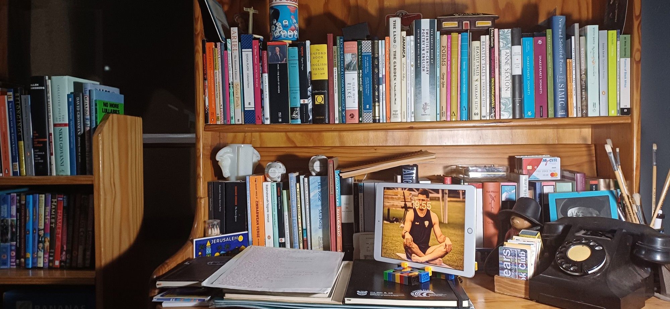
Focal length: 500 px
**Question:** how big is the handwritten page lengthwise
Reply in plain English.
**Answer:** The maximum extent of the handwritten page is roughly 11.6 in.

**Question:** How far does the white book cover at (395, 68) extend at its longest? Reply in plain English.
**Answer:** The overall length of the white book cover at (395, 68) works out to 9.9 in.

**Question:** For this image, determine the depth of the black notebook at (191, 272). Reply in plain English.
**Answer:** From where the picture was taken, the black notebook at (191, 272) is about 41.9 in away.

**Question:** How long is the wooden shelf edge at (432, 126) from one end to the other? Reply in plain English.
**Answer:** End to end, the wooden shelf edge at (432, 126) spans about 39.8 in.

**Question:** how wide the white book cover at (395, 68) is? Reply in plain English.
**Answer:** The real width of the white book cover at (395, 68) is roughly 0.9 in.

